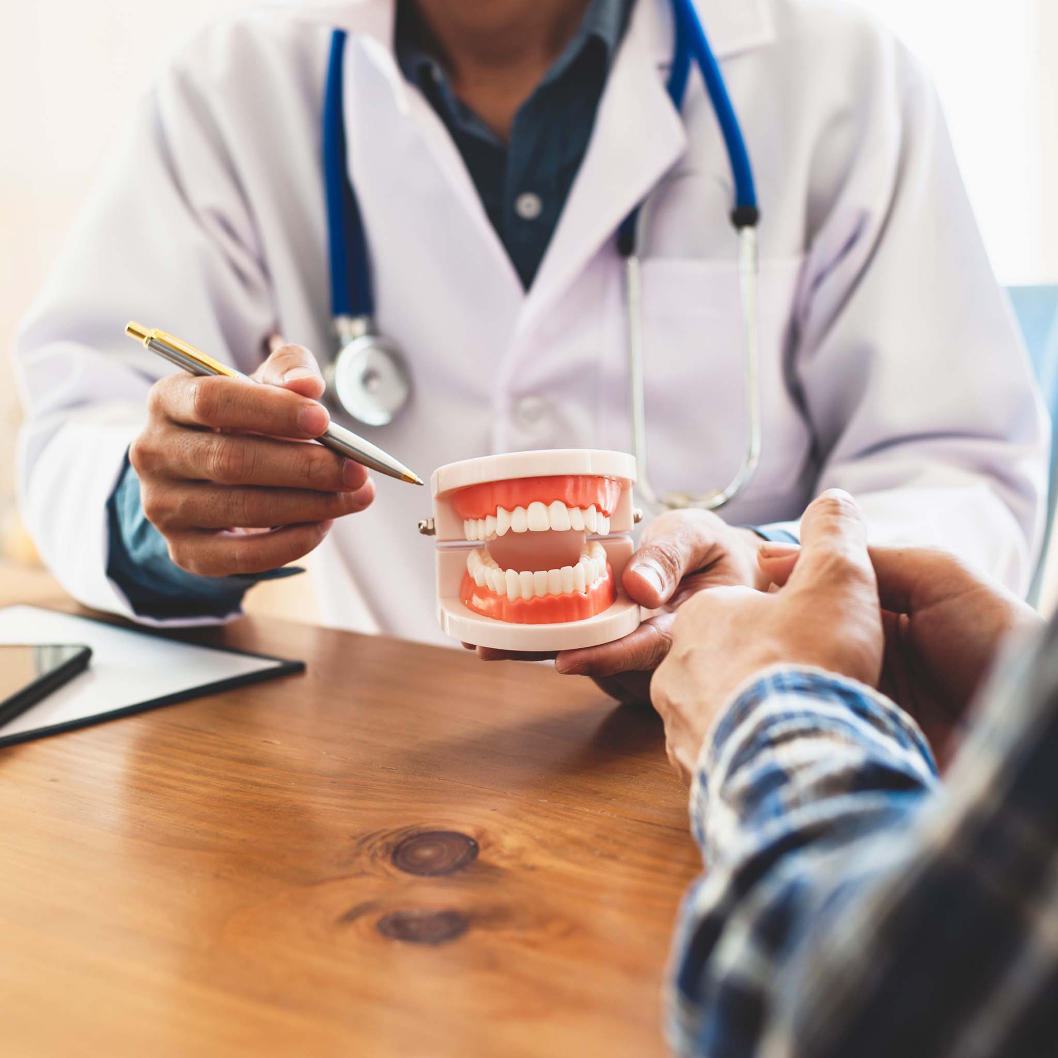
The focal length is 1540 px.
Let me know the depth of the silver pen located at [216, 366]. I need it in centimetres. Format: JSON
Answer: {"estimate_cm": 60}
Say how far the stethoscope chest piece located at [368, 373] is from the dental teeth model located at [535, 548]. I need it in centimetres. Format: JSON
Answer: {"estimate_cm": 31}
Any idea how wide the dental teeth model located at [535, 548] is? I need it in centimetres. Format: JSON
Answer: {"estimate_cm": 9}
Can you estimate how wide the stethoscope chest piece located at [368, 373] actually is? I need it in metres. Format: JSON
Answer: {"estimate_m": 0.04}
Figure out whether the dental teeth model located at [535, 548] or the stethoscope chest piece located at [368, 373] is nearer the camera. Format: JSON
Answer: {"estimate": "dental teeth model"}
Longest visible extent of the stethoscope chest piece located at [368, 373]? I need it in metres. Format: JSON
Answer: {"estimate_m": 0.06}
